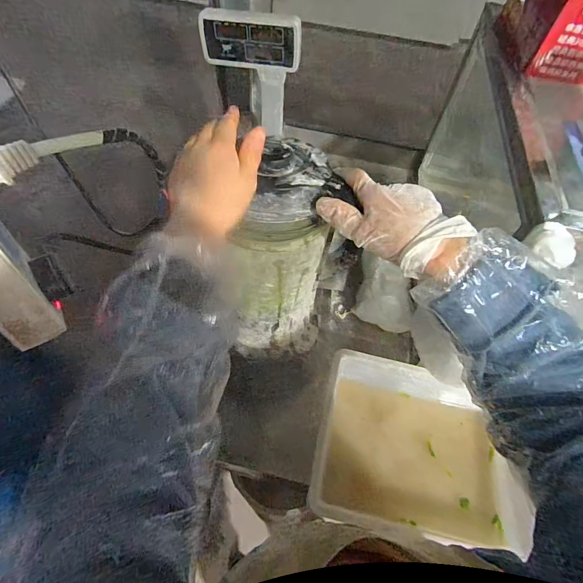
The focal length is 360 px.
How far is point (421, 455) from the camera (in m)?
0.59
